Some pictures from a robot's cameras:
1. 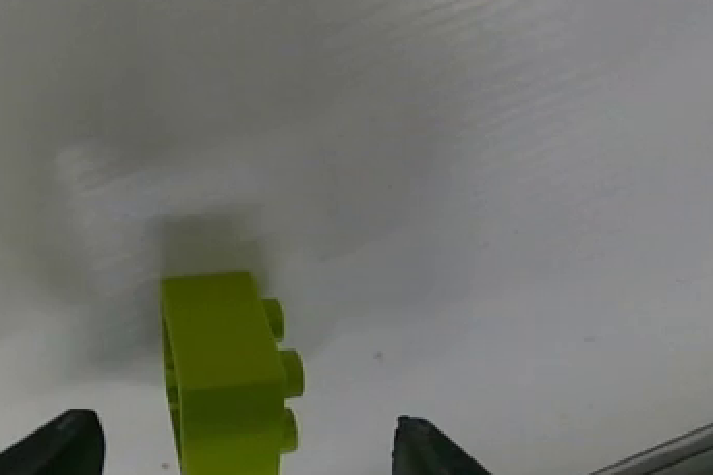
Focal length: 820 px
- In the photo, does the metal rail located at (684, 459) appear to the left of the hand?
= no
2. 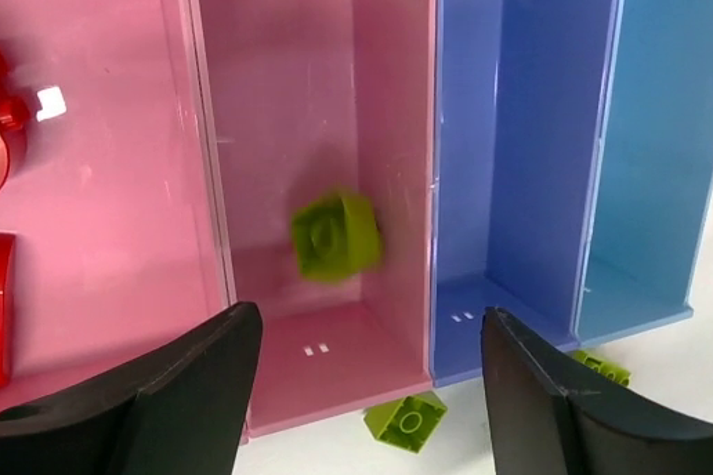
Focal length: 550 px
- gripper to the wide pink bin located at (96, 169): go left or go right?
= left
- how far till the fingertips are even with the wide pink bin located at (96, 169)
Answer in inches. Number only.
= 3.0
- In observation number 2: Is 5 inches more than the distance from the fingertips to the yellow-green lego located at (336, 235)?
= yes
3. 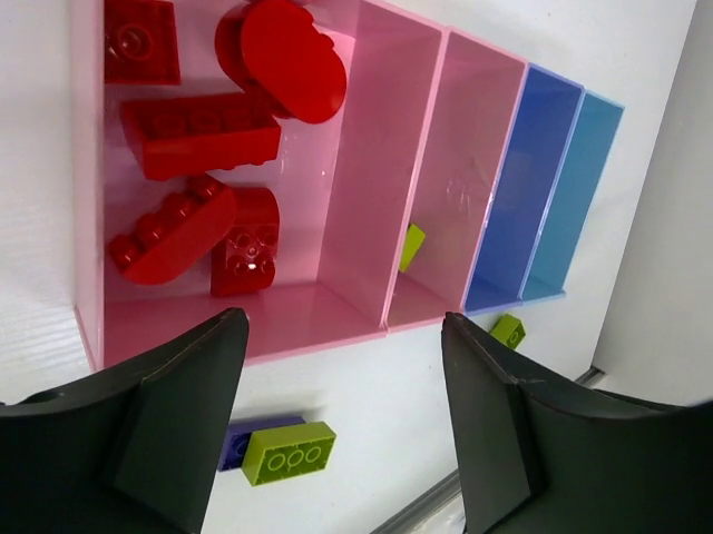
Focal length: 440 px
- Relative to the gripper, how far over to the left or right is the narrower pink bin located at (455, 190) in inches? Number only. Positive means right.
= 2.9
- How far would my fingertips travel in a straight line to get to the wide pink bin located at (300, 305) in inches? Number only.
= 4.8
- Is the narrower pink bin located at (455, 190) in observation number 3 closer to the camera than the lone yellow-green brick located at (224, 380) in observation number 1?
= no
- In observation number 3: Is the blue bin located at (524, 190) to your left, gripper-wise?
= no
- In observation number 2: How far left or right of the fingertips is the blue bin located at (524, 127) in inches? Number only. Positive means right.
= 2.7
